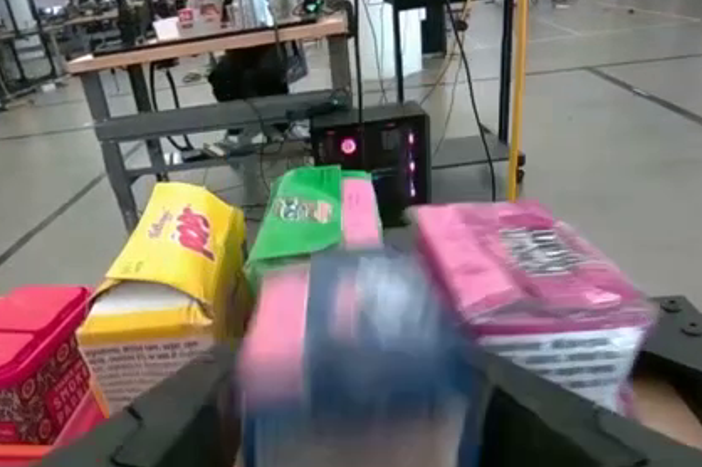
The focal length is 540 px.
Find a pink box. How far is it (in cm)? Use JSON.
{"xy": [528, 289], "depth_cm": 13.0}
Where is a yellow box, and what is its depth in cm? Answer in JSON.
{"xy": [167, 281], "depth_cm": 14.1}
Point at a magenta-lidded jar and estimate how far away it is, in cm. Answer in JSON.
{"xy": [15, 365], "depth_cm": 20.3}
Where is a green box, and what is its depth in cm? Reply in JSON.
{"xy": [309, 214], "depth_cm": 18.4}
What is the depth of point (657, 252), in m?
1.850
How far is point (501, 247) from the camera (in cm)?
15.2
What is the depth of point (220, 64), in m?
2.566
